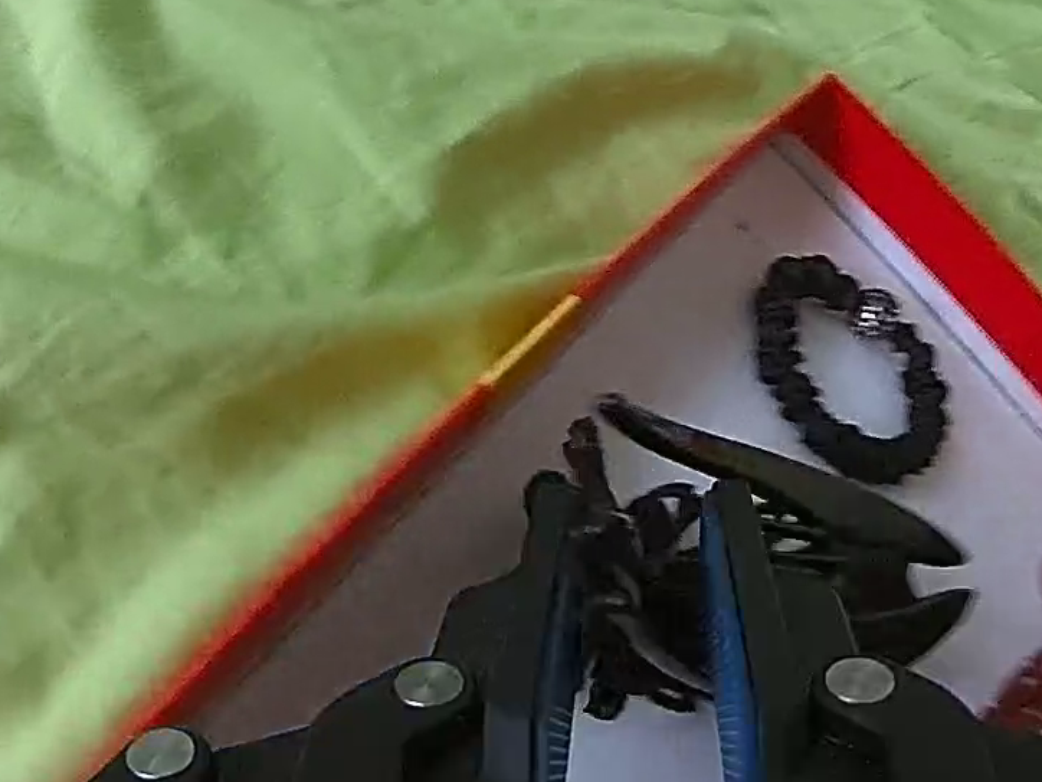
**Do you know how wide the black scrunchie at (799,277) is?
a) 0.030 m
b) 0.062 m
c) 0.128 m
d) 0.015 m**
b)

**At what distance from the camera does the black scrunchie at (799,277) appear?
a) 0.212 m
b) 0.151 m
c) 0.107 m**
a)

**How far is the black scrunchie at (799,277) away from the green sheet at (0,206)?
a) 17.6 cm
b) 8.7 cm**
a)

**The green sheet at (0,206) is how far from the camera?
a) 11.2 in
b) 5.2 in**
b)

